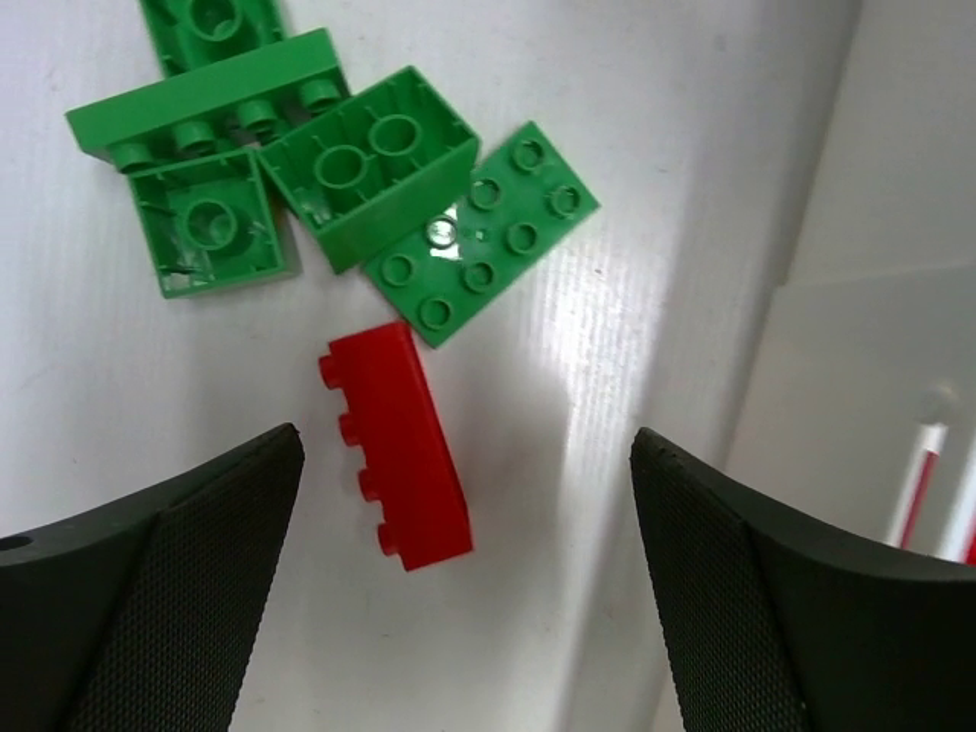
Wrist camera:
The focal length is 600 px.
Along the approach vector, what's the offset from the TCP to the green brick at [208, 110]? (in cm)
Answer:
around 5.5 centimeters
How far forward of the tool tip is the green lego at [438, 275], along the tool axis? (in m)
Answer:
around 0.047 meters
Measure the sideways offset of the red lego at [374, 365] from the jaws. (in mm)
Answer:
22 millimeters to the left
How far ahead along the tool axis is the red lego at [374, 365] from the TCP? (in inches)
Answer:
around 0.6 inches
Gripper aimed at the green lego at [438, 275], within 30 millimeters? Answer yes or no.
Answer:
yes
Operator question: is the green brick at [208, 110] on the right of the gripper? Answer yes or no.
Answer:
no
